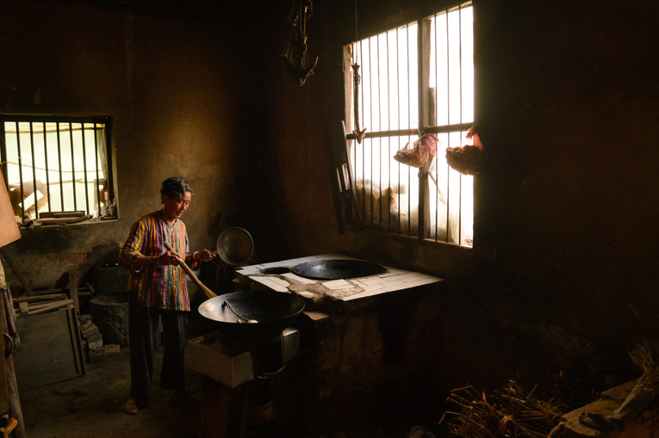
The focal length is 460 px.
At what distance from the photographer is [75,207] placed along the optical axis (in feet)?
20.3

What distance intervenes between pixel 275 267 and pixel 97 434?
2300 mm

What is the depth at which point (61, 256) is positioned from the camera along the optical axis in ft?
19.5

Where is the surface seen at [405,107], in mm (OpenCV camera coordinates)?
(758, -1135, 4794)

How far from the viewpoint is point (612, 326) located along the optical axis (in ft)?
10.9

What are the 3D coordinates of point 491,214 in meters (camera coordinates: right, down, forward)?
(1.36, -0.03, 4.03)

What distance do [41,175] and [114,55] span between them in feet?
6.23

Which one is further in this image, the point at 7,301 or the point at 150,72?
the point at 150,72

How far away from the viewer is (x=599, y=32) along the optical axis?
10.7 ft

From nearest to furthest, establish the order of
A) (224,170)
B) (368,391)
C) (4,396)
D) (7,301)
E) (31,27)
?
(4,396) → (7,301) → (368,391) → (31,27) → (224,170)

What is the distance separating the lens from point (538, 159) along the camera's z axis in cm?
368

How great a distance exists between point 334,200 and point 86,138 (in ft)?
11.8

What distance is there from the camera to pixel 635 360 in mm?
2622

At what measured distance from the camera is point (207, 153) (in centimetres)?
700

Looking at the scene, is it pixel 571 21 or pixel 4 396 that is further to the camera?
pixel 571 21

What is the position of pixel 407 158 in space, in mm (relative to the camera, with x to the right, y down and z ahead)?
(705, -554, 4344)

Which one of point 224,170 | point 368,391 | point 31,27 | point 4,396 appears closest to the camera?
point 4,396

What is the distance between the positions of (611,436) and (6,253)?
20.6 ft

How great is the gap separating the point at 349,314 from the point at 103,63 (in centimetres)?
483

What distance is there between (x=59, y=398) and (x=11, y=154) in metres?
3.22

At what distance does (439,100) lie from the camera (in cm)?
443

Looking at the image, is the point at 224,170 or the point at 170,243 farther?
the point at 224,170

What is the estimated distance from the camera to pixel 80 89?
5.93 m
